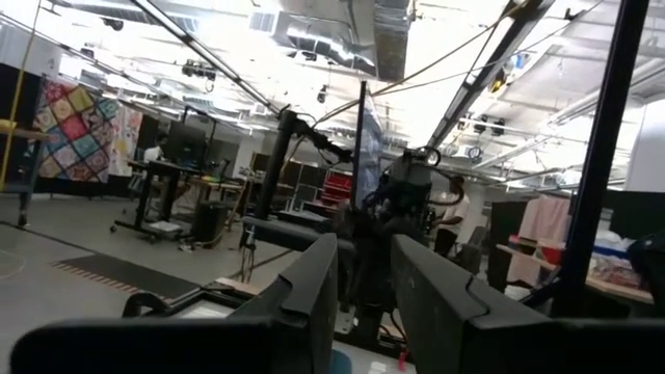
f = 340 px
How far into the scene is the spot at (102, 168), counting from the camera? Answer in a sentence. By my estimate, the spot at (102, 168) is 17.8 feet from the camera.
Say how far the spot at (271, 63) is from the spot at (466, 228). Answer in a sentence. The direct distance between the spot at (271, 63) and the spot at (466, 228) works out to 12.7 feet.
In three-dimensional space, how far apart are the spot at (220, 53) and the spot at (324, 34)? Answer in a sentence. The 3D distance between the spot at (220, 53) and the spot at (324, 34) comes to 5.8 feet.
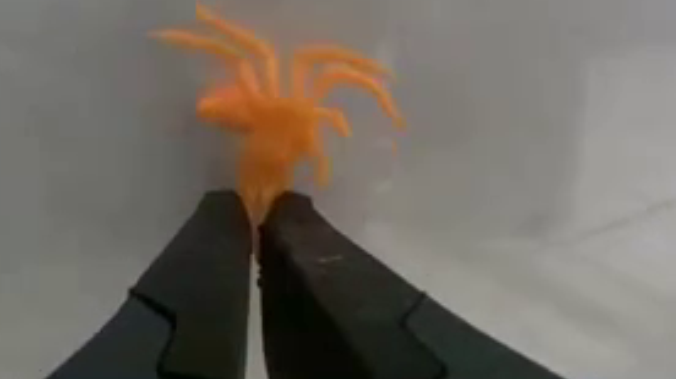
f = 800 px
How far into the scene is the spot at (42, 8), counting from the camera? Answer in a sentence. By my estimate, the spot at (42, 8) is 0.3 feet from the camera.
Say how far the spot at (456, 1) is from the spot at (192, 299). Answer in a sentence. The direct distance between the spot at (456, 1) and the spot at (192, 299) works out to 0.2 feet.
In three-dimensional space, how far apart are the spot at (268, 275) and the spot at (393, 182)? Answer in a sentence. The 3D distance between the spot at (268, 275) and the spot at (393, 182) comes to 0.1 feet.
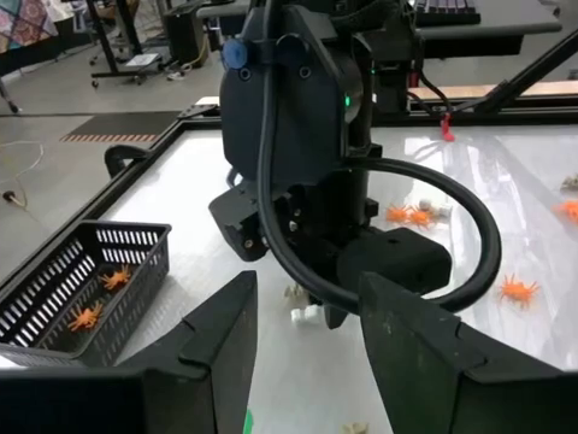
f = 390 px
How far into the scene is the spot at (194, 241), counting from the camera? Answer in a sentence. By my estimate, the spot at (194, 241) is 1.5 feet from the camera.
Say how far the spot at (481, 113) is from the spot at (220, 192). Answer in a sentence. The direct distance between the spot at (481, 113) and the spot at (220, 192) works out to 1.3 feet.
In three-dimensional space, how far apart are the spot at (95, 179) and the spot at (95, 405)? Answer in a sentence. The 3D distance between the spot at (95, 179) and the spot at (95, 405) comes to 8.9 feet.
